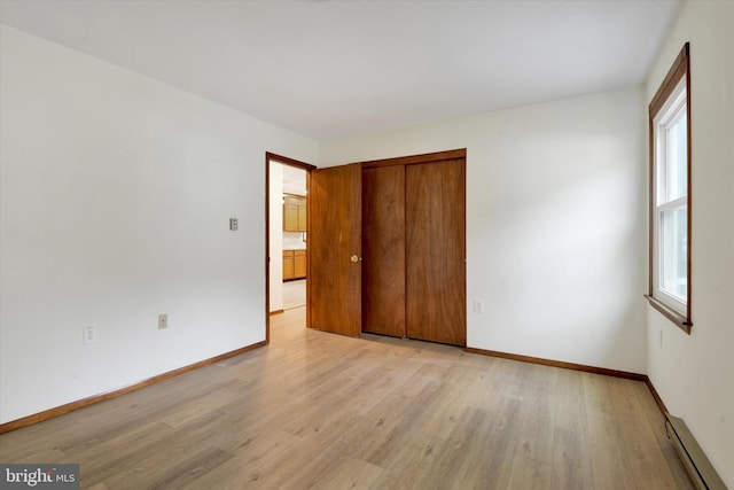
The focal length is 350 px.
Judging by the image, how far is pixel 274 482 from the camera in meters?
1.59

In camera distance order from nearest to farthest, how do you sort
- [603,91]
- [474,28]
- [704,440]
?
[704,440], [474,28], [603,91]

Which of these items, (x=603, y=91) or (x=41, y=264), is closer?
(x=41, y=264)

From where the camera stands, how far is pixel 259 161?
356cm

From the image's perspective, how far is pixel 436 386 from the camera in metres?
2.64

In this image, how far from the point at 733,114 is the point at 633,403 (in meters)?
1.91

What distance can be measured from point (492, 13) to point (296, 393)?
2657 millimetres

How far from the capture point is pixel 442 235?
3.70 meters

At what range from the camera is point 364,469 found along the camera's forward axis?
66.2 inches

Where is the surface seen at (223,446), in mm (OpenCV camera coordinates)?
(-766, 1075, 1871)

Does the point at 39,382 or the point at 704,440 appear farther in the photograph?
the point at 39,382

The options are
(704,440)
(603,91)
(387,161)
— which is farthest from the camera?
(387,161)

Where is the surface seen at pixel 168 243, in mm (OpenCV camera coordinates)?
(-1574, -9, 2779)

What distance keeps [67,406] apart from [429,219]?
3268mm

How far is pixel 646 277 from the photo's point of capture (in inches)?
107

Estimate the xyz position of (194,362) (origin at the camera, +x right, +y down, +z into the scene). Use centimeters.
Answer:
(-147, 100, 299)

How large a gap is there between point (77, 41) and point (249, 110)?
1.33m

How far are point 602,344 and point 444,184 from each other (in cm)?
200

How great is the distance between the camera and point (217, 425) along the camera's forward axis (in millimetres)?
2092

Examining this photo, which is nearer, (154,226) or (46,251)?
(46,251)

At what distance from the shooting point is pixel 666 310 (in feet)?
6.85

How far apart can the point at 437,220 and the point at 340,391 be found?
6.58 feet

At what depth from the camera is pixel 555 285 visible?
3037 millimetres
